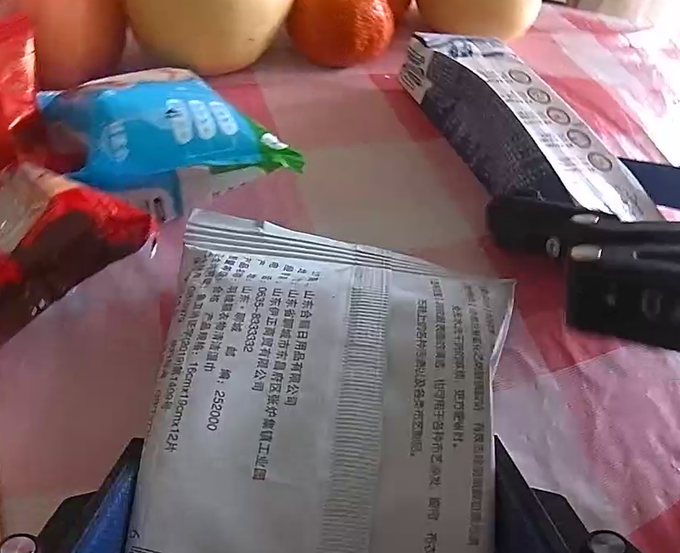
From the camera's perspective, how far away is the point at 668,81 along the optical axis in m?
0.328

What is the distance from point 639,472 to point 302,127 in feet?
0.604

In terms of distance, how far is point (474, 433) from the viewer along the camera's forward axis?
4.08 inches

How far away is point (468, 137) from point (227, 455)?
16.2 centimetres

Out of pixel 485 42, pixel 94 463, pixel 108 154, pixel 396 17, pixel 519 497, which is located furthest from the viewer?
pixel 396 17

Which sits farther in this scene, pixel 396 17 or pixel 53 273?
pixel 396 17

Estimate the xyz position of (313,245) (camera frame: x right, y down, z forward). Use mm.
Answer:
(-7, -8, 137)

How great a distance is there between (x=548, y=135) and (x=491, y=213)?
42 mm

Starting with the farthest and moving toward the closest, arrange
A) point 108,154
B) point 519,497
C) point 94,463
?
point 108,154
point 94,463
point 519,497

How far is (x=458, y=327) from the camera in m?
0.120

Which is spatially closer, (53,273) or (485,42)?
(53,273)

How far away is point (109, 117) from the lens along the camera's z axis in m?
0.139

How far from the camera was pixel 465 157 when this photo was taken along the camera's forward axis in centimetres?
20.6

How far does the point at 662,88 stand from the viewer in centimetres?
31.3

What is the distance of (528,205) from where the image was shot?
0.515 feet

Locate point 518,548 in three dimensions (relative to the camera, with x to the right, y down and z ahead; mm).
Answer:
(35, 51, 81)

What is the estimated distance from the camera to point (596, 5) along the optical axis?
138.8cm

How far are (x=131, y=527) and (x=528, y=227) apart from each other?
144 mm

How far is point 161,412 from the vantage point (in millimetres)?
102

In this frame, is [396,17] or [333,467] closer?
[333,467]

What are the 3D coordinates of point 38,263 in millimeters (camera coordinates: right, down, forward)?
(-79, -5, 115)

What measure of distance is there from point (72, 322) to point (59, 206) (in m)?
0.038
